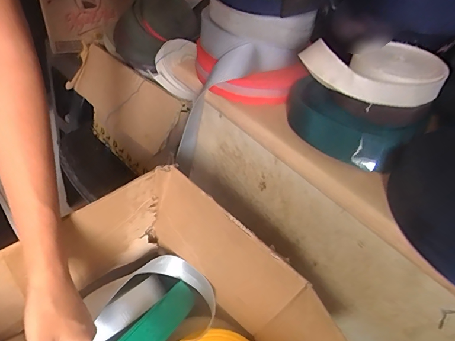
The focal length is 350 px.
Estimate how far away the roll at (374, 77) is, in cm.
35.1
